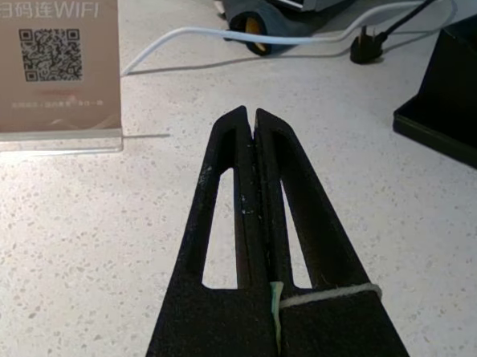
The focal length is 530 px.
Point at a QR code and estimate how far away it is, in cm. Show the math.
Pixel: (50, 46)
Opposite edges: (22, 55), (81, 55)
Apparent size = 81 - 22 = 59 px
True size: about 4.3 cm
Distance from the camera = focal length * true size / apparent size = 530 * 4.3 / 59 = 38.6 cm
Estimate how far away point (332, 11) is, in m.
0.677
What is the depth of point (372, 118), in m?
0.494
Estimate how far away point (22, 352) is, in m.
0.281
